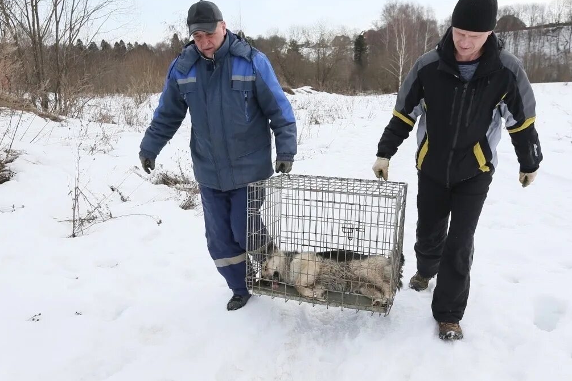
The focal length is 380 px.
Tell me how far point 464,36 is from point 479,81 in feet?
0.80

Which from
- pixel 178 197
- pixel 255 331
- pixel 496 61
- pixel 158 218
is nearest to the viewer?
pixel 496 61

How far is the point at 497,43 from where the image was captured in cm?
193

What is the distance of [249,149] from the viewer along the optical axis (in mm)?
2422

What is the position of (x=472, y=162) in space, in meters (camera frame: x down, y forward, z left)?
(-0.16, 2.08, -1.04)

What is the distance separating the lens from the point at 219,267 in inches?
103

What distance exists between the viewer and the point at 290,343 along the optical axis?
2.26 m

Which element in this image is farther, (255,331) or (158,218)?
(158,218)

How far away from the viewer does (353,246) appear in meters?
2.42

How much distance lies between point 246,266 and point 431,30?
34510 millimetres

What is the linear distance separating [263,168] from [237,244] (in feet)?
1.86

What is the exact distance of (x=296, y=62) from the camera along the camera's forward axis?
3321 centimetres

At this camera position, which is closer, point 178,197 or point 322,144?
point 178,197

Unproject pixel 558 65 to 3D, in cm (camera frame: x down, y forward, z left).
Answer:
(-1093, 3223, -2375)

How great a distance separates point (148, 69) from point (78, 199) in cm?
945

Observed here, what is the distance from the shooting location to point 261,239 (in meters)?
2.57

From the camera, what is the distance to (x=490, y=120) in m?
2.02

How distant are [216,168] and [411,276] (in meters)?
1.69

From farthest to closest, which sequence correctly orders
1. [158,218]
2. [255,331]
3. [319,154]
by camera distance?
1. [319,154]
2. [158,218]
3. [255,331]

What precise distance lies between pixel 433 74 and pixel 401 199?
0.72 metres

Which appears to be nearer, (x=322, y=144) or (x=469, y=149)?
(x=469, y=149)

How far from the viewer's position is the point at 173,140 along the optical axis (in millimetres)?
8846

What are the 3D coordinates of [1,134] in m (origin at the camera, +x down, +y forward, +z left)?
(-0.81, 5.53, 4.11)
